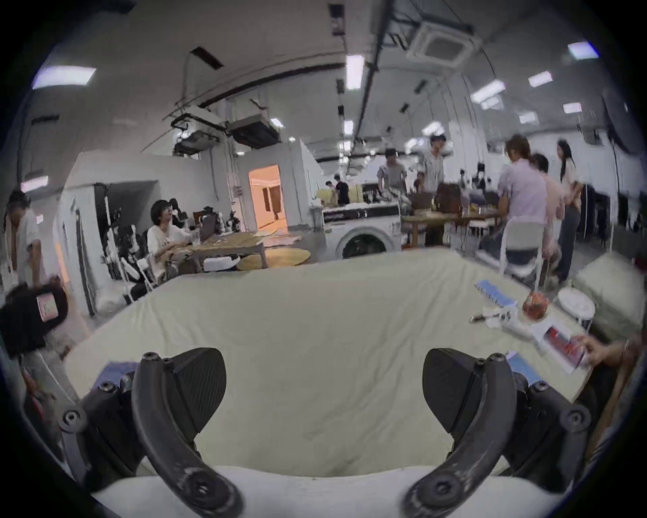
Q1. Estimate depth: point <221, 338>.
(A) 89.4 cm (B) 156.3 cm (C) 51.1 cm
A1. (C) 51.1 cm

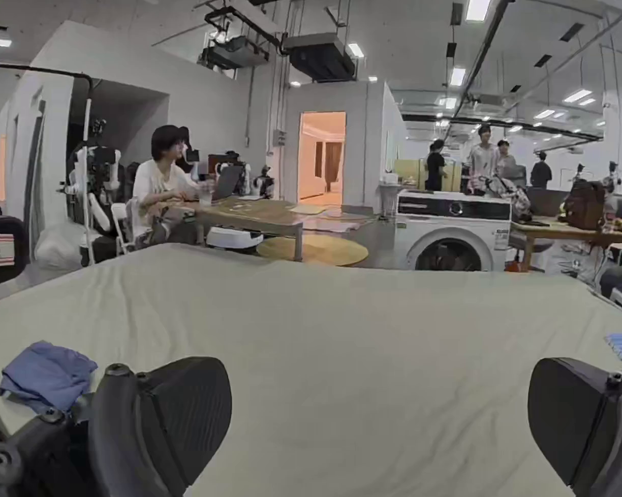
Q2. Estimate depth: point <204, 9>.
(A) 309.2 cm (B) 195.7 cm (C) 771.9 cm (D) 488.5 cm
A2. (D) 488.5 cm

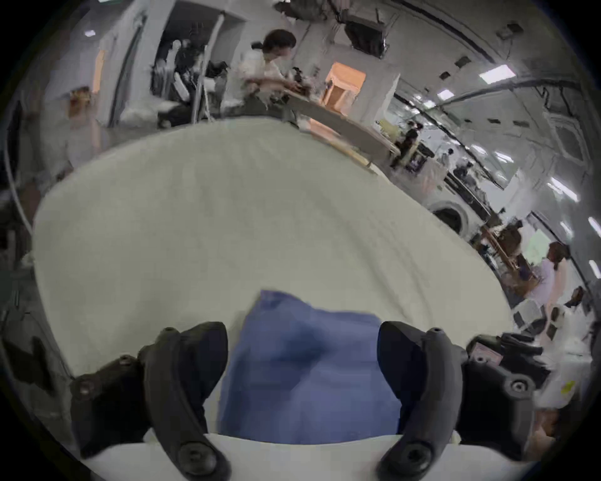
Q3. Estimate depth: point <184, 323>.
(A) 8.2 cm (B) 14.0 cm
A3. (B) 14.0 cm

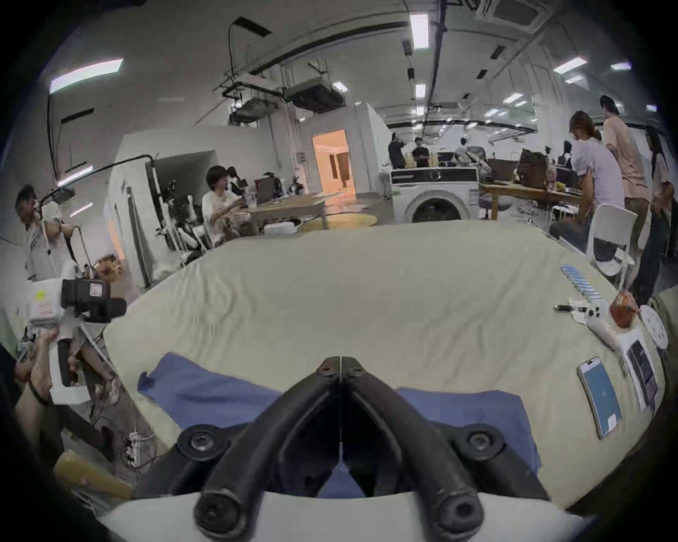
Q4. Estimate depth: point <274, 365>.
(A) 50.3 cm (B) 32.1 cm
A4. (B) 32.1 cm

